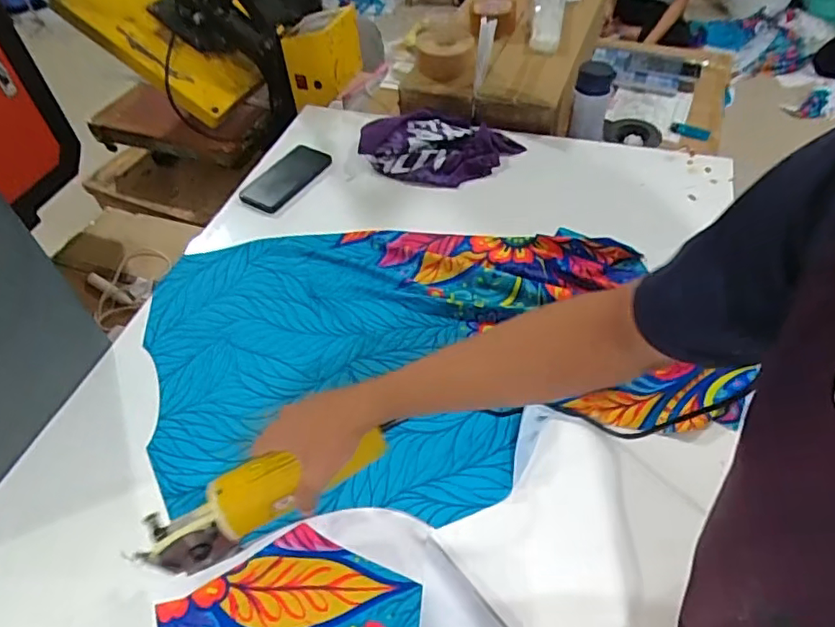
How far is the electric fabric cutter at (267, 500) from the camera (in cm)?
55.7
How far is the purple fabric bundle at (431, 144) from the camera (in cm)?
99.4
